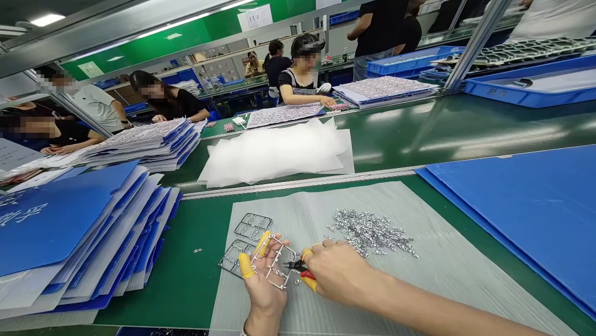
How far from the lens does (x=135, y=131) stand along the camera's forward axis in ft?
2.833

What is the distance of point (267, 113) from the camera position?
3.972 ft

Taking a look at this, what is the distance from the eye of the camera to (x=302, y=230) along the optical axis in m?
0.422

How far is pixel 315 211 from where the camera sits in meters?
0.465

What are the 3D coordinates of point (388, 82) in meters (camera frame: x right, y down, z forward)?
(0.553, -0.716, 1.234)

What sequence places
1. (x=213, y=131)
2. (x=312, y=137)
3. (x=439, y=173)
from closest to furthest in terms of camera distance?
1. (x=439, y=173)
2. (x=312, y=137)
3. (x=213, y=131)

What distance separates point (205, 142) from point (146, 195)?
71.1cm

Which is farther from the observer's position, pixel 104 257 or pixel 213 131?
pixel 213 131

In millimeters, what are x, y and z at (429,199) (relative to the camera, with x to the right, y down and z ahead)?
(331, 109, 503)

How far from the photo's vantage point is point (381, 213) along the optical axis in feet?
1.510

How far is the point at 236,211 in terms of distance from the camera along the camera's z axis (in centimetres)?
48.5

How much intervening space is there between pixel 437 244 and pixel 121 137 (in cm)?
145.5

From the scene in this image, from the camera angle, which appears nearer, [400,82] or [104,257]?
[104,257]

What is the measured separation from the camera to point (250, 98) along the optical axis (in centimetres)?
396.6

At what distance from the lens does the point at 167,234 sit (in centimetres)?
43.8

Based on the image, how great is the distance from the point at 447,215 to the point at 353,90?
3.704 ft

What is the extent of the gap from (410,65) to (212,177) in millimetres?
1668

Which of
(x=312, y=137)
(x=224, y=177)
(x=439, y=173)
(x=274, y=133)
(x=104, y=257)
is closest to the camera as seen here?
(x=104, y=257)

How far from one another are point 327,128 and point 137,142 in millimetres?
962

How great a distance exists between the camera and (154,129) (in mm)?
835

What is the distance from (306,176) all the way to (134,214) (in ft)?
1.732

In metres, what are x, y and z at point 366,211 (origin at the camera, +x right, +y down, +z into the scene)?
(0.170, 0.150, 0.464)

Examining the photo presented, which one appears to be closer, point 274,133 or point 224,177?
point 224,177
